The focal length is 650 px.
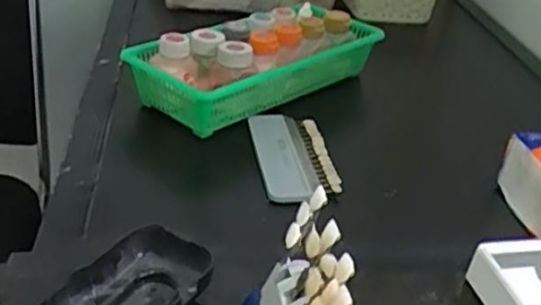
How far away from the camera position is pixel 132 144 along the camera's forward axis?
657 millimetres

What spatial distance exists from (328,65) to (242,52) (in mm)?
118

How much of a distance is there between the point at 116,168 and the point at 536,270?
14.86 inches

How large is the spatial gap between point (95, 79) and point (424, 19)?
526 mm

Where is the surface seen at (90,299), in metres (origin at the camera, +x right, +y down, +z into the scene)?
(-0.090, 0.073, 0.326)

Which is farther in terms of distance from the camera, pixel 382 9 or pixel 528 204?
pixel 382 9

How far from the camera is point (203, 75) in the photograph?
670 millimetres

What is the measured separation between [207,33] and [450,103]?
587mm

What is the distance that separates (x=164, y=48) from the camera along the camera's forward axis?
0.659 meters

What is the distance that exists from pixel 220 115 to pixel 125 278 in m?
0.305

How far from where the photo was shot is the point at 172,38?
0.651m

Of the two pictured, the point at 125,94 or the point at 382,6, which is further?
the point at 382,6

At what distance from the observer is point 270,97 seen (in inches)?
26.87

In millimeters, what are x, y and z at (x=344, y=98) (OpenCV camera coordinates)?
(86, -63, 761)

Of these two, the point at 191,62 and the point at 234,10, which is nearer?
the point at 191,62

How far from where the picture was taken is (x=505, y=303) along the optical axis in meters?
0.351

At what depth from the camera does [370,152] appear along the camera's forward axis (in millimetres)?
675

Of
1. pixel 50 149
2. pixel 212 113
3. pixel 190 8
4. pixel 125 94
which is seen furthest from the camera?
pixel 50 149

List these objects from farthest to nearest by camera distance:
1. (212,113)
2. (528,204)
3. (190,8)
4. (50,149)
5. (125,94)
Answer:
(50,149)
(190,8)
(125,94)
(212,113)
(528,204)

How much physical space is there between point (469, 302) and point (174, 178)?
11.90 inches

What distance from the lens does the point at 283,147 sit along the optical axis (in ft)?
2.060

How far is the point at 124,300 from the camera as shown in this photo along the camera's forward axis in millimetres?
336

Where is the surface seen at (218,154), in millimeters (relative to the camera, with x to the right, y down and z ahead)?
(-49, 2, 617)
